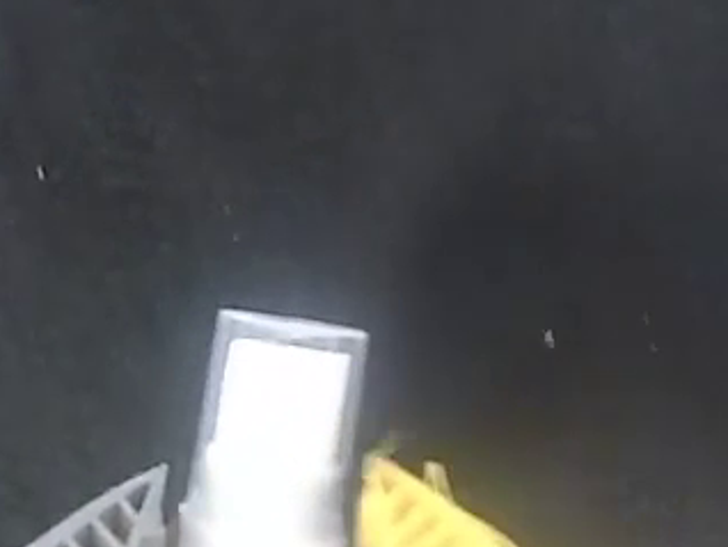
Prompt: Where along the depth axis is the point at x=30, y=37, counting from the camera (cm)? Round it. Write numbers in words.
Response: Eighteen centimetres

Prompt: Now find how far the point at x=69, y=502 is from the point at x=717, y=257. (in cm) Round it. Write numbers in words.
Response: Twelve centimetres

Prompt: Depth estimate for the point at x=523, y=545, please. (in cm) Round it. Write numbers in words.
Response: Seventeen centimetres

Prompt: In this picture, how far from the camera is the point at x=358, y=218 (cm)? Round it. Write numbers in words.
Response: Eighteen centimetres

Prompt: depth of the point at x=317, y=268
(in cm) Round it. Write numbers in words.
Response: Eighteen centimetres

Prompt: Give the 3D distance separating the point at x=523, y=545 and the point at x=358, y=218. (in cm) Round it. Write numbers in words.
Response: Six centimetres

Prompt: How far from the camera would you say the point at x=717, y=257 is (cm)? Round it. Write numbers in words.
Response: Seventeen centimetres

